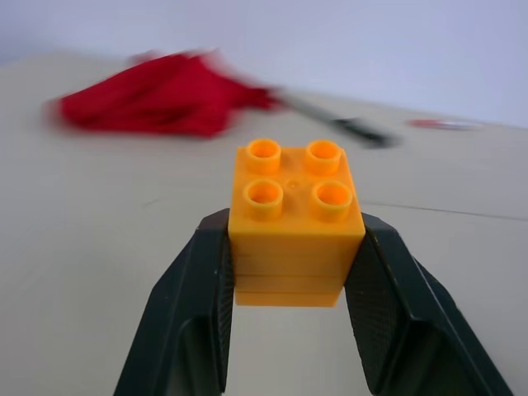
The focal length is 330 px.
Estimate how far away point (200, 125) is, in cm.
35.4
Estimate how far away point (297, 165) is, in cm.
8.9
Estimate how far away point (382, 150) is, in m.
0.425
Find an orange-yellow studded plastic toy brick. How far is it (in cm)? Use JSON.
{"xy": [295, 222], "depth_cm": 7.6}
